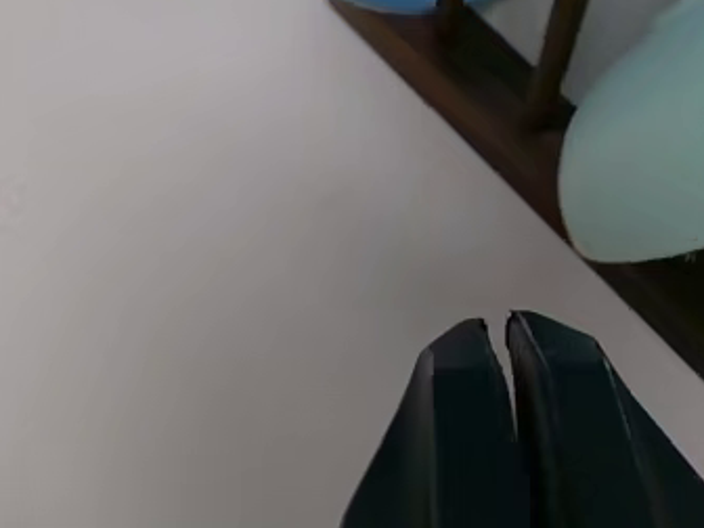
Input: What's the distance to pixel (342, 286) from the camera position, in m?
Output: 0.229m.
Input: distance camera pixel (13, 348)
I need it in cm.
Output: 22.7cm.
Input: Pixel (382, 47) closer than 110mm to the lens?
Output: No.
